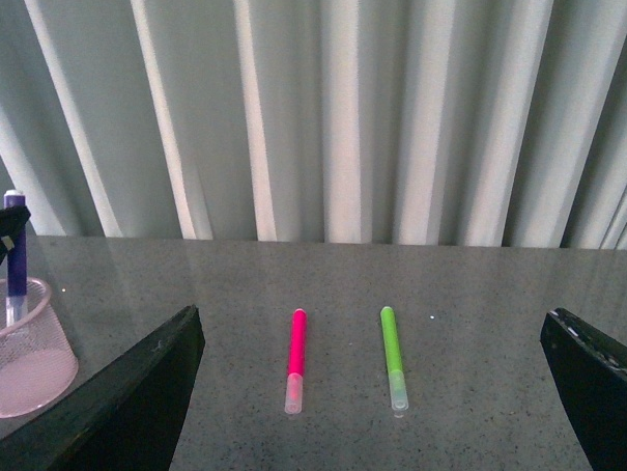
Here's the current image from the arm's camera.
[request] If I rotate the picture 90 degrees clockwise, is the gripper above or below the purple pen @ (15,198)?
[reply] below
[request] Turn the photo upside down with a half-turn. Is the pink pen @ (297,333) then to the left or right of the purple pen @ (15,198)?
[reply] left
